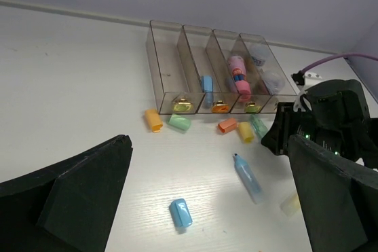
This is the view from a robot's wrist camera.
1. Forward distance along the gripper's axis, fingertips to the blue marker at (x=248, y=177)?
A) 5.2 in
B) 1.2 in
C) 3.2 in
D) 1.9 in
A)
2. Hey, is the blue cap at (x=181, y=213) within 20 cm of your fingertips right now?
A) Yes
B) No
B)
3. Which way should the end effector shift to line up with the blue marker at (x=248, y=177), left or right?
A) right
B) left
A)
